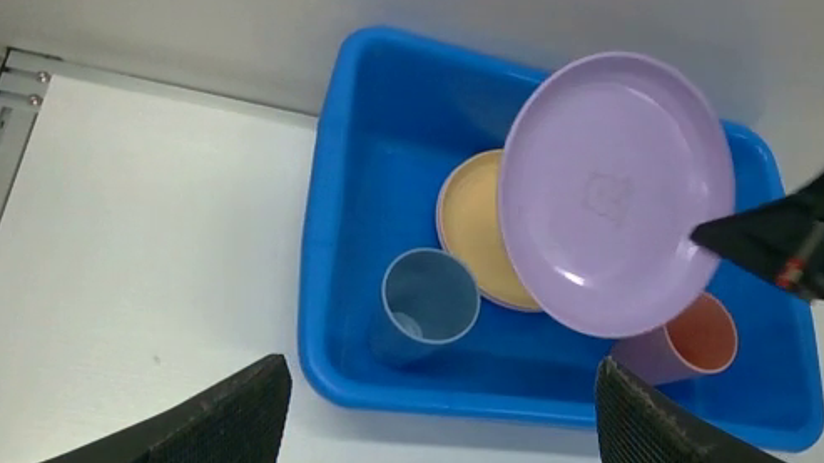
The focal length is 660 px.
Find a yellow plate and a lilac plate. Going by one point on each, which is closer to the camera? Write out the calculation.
Yellow plate: at (467, 214), depth ≈ 74.3 cm
Lilac plate: at (619, 161), depth ≈ 48.7 cm
Depths: 48.7 < 74.3
Closer: lilac plate
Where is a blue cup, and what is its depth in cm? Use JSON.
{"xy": [428, 295], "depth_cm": 63.0}
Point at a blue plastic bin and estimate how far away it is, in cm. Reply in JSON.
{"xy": [415, 102], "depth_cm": 70.3}
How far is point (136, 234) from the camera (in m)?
0.628
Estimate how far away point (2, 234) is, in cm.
58.7
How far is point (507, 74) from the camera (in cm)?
67.4
